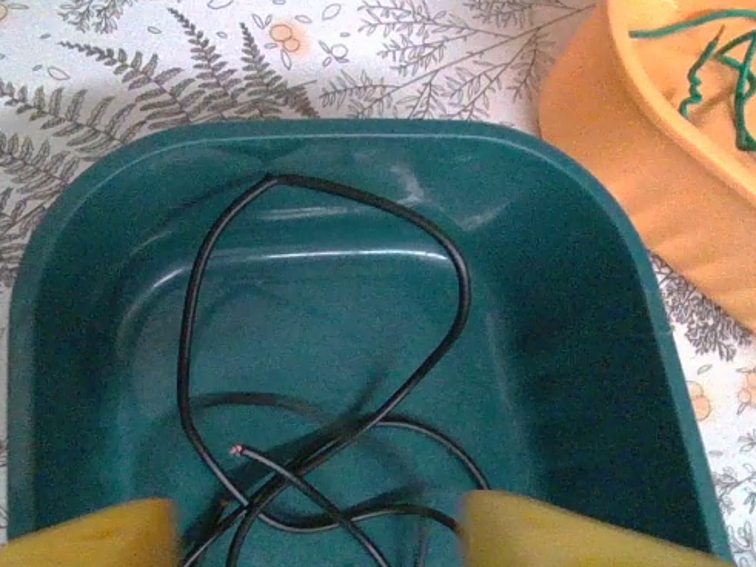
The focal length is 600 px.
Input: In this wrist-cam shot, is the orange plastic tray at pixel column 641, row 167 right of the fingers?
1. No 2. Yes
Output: 2.
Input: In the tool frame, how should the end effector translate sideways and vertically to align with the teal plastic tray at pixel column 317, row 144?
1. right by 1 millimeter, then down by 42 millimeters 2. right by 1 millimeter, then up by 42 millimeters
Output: 2.
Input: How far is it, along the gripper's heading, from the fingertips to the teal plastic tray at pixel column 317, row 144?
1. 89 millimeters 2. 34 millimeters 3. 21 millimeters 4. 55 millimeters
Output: 1.
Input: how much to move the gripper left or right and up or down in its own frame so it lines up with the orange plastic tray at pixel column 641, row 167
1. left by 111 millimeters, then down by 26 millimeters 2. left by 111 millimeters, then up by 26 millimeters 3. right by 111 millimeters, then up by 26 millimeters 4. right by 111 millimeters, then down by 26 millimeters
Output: 3.
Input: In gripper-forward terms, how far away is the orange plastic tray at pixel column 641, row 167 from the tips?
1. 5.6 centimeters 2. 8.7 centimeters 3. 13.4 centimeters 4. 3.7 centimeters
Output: 3.
